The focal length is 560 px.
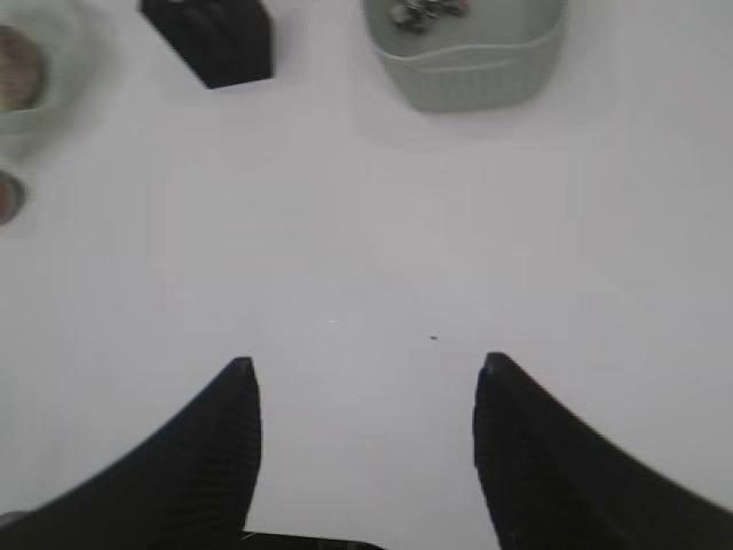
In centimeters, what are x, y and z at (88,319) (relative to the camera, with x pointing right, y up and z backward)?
(-25.4, -5.9, -51.3)

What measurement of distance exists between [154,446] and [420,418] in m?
0.36

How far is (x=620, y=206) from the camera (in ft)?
1.42

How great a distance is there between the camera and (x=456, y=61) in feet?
1.32

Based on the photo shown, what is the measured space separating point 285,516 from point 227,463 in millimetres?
367

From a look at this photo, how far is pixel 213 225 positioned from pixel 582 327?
1.064ft

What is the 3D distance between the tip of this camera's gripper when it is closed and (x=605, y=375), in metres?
0.33

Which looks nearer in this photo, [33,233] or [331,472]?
[331,472]

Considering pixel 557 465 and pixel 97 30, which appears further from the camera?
pixel 97 30

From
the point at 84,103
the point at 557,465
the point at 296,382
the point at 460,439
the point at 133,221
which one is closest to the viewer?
the point at 557,465

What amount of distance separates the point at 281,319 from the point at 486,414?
374 millimetres

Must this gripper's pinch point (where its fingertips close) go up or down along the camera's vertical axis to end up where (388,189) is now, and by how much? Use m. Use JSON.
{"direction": "up", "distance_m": 0.081}

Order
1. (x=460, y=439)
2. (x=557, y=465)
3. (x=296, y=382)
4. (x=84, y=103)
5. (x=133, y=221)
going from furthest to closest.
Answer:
(x=84, y=103) → (x=133, y=221) → (x=296, y=382) → (x=460, y=439) → (x=557, y=465)

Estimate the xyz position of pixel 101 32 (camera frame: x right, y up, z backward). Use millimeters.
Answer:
(-294, 243, -622)

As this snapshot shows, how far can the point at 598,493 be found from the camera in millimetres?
70

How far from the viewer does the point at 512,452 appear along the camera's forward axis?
95 millimetres

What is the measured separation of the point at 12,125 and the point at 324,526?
20.06 inches

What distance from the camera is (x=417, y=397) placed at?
0.42 m

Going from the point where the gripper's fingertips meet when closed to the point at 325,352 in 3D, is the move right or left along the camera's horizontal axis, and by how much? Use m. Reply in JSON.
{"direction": "left", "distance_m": 0.034}

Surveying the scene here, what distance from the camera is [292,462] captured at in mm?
432

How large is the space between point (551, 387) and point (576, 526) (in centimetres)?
35.6

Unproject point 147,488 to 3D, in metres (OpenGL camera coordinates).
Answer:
(-0.028, -0.030, -0.071)

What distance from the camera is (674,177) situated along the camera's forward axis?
43.0 centimetres

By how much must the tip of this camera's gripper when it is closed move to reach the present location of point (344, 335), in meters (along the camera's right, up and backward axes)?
(-0.019, -0.040, -0.332)

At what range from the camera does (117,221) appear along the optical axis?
1.766ft

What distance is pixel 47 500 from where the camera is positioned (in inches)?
18.52
